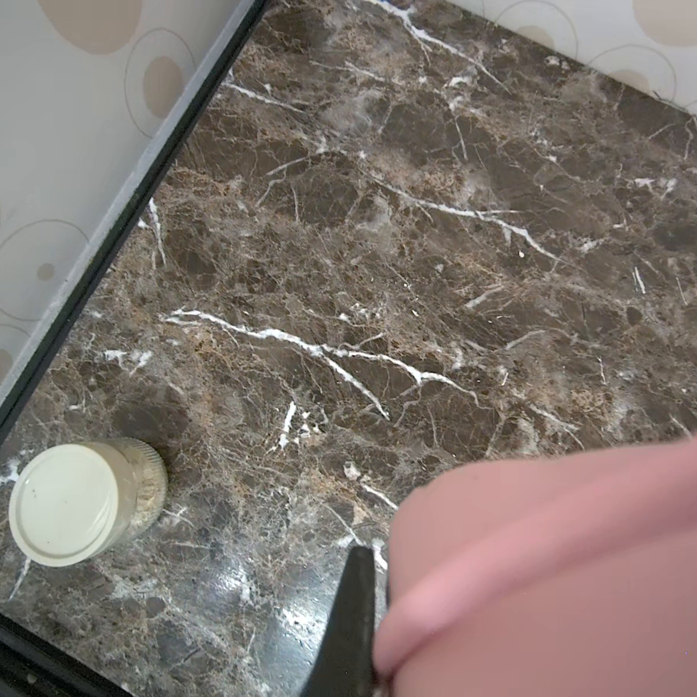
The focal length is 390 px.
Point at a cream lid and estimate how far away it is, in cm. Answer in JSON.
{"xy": [65, 492], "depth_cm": 28.0}
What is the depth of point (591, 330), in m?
0.379
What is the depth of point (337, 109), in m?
0.413
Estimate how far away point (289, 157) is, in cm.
40.4
